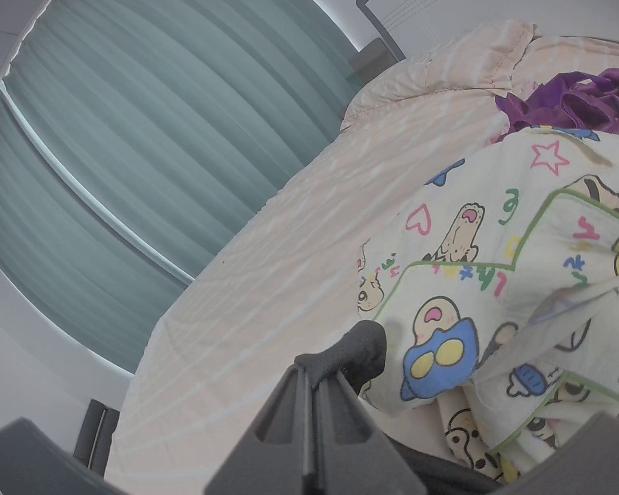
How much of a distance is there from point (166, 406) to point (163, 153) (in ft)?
3.988

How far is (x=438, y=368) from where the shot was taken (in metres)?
0.077

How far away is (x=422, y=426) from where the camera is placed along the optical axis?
0.101 metres

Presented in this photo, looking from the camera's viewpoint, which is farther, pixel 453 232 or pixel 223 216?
pixel 223 216

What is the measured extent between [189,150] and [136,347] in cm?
180.4

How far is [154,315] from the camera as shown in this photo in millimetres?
1381

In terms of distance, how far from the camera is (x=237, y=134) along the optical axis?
3.455 ft

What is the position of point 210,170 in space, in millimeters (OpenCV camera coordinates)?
(-564, -443, 1098)

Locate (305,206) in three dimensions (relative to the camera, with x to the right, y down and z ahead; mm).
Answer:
(-11, -103, 526)

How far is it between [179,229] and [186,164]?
0.407m

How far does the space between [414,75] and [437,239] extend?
583 millimetres

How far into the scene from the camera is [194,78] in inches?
33.71

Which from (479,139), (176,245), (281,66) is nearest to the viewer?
(479,139)

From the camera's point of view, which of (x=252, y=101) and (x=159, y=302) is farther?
(x=159, y=302)

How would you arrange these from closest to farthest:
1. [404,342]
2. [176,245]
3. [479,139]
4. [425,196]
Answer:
[404,342] < [425,196] < [479,139] < [176,245]

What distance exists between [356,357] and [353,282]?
157mm

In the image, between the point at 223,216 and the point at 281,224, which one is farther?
the point at 223,216

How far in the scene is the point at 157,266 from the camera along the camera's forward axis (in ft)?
4.054

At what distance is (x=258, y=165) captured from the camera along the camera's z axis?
115.2cm

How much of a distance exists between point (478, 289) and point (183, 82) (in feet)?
4.651

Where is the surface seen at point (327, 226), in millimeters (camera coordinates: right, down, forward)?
(33, -39, 379)

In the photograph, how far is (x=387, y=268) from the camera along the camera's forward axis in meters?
0.151

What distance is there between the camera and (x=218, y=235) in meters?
1.270
